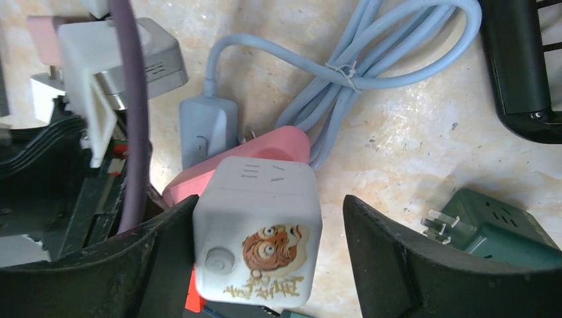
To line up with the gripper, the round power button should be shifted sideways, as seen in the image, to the right.
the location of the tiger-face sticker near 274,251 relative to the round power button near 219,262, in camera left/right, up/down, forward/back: 2.2 cm to the right, 0.5 cm up and 0.2 cm back
